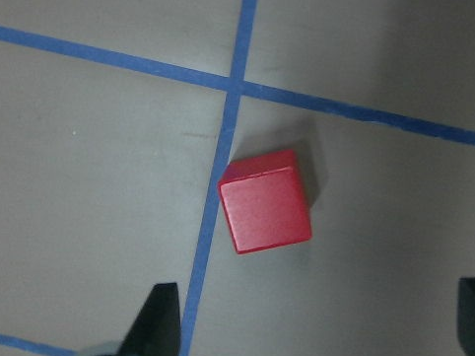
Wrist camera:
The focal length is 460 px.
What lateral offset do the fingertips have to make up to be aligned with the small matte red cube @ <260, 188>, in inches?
left 1.0 inches
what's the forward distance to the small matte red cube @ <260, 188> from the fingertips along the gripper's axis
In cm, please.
11.9 centimeters
